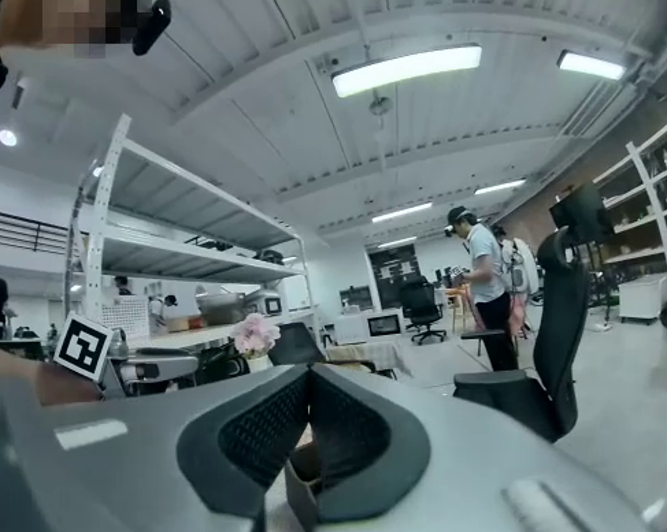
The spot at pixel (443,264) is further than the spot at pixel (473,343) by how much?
Approximately 2.13 m.
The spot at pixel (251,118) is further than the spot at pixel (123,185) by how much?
Approximately 0.91 m.
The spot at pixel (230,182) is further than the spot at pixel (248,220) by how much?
Approximately 0.92 m.
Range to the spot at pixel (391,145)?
Approximately 2.55 m.
